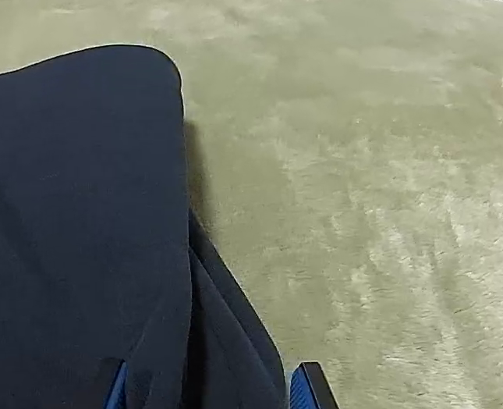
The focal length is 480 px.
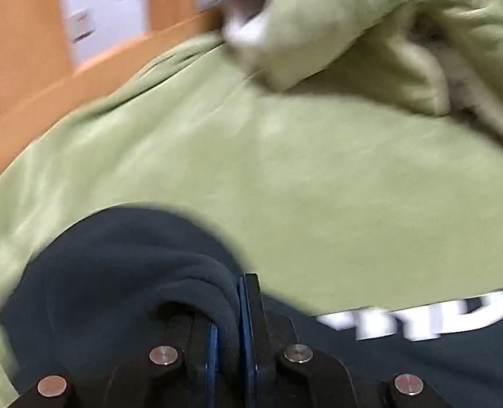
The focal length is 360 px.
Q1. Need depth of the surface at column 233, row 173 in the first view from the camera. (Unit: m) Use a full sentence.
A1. The range from the camera to the surface at column 233, row 173 in the first view is 0.237 m.

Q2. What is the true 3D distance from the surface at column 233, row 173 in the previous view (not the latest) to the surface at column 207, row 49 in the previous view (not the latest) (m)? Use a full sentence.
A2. Between the surface at column 233, row 173 in the previous view (not the latest) and the surface at column 207, row 49 in the previous view (not the latest), the distance is 0.145 m.

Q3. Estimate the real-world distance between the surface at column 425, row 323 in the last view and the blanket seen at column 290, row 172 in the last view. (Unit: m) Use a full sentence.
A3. Between the surface at column 425, row 323 in the last view and the blanket seen at column 290, row 172 in the last view, the distance is 0.177 m.

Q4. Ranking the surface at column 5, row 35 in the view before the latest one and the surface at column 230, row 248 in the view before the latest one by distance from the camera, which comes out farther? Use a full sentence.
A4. Of the surface at column 5, row 35 in the view before the latest one and the surface at column 230, row 248 in the view before the latest one, the one sitting further away is the surface at column 5, row 35 in the view before the latest one.

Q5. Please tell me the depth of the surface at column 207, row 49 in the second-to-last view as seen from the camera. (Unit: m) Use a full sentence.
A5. The z-distance from the camera to the surface at column 207, row 49 in the second-to-last view is 0.341 m.

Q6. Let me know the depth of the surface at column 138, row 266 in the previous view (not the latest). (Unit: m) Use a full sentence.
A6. Measured from the camera, the surface at column 138, row 266 in the previous view (not the latest) is 0.136 m away.

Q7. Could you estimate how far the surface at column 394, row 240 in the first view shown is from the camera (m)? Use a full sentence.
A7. In camera coordinates, the surface at column 394, row 240 in the first view shown has a depth of 0.201 m.

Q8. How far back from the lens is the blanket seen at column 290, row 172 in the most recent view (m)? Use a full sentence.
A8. The depth at the blanket seen at column 290, row 172 in the most recent view is 0.326 m.

